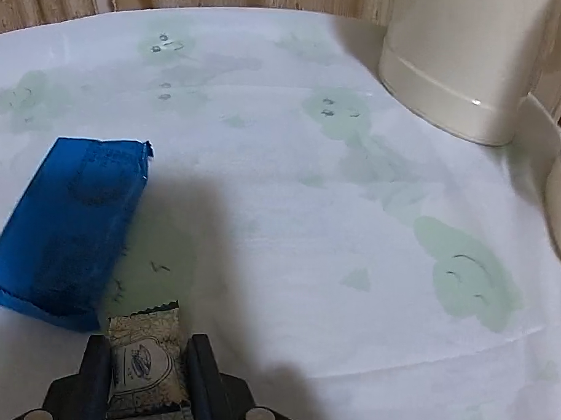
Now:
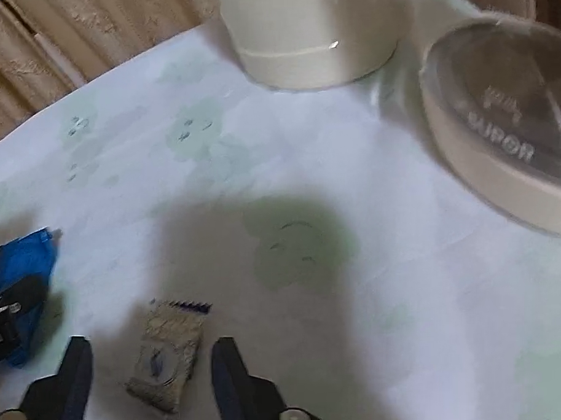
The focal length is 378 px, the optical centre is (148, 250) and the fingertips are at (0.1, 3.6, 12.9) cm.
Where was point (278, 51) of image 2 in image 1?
[447, 85]
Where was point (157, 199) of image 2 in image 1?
[307, 168]
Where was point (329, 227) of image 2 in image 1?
[498, 273]
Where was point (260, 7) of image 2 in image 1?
[448, 38]
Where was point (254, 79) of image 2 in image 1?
[392, 92]
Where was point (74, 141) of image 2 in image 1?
[160, 59]
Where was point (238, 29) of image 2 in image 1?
[409, 43]
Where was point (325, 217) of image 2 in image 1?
[494, 262]
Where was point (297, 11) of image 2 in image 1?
[479, 63]
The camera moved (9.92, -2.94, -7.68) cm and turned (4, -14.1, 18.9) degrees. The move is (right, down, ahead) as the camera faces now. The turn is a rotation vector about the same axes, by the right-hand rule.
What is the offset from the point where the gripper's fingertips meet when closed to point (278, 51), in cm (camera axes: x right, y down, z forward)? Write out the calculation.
In image 1: (447, 85)
Lens distortion: too large to triangulate
Depth: about 20.3 cm
Right of the camera: about 8.2 cm
Down from the camera: about -12.5 cm
From the fingertips = (right, down, depth) - fingertips = (8.2, -12.5, 20.3) - (0.1, 3.6, 12.9) = (8.1, -16.1, 7.4) cm
Would the fingertips close on that exact spot? no
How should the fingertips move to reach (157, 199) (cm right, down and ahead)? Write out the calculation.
In image 1: (307, 168)
Lens distortion: noticeable, but triangulation still works here
Without the rotation = (307, 168) rotated by (-4, 14.1, -18.9) degrees = (388, 117)
Shift in x = 388 - 157 = 231 px
Pixels from centre = 388 - 148 = 240 px
Depth = (focal length * move right - pixels from centre * move ahead) / shift = (378 * 9.92 - 240 * (-7.68)) / 231 = (3749.76 - (-1843.2)) / 231 = 5592.96 / 231 = 24.2 cm
Right of the camera = (x - centre x) * depth / focal length = (157 - 148) * 24.2 / 378 = 0.6 cm
Down from the camera = (y - centre y) * depth / focal length = (199 - 250) * 24.2 / 378 = -3.3 cm
From the fingertips = (right, down, depth) - fingertips = (0.6, -3.3, 24.2) - (0.1, 3.6, 12.9) = (0.5, -6.9, 11.3) cm
Would the fingertips close on that exact spot? no
